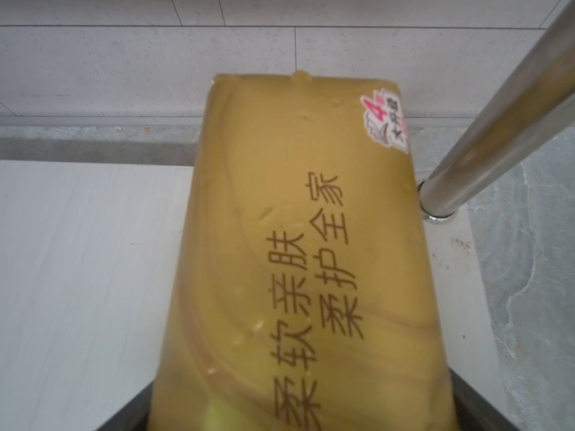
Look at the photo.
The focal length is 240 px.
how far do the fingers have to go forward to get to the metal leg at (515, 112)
~36 millimetres
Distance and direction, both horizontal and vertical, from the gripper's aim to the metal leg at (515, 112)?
76 millimetres to the right, 84 millimetres up
